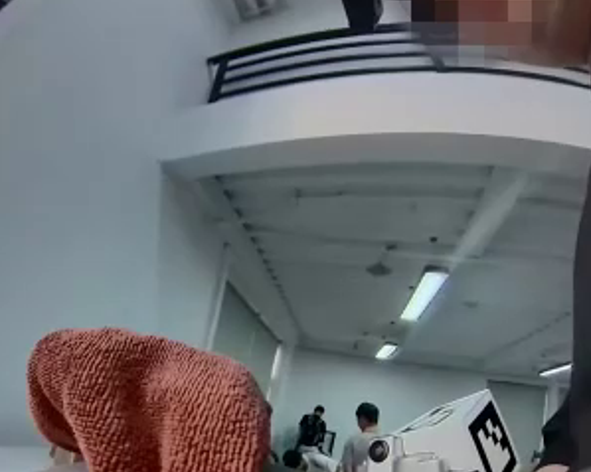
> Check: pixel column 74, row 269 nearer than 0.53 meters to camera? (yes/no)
no
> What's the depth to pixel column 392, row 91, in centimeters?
156.5 centimeters
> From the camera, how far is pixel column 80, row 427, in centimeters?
5.7 centimeters
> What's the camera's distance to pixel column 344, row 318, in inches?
167.8 inches
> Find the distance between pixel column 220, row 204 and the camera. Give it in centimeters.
216.8 centimeters
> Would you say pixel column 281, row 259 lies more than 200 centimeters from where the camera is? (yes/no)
yes
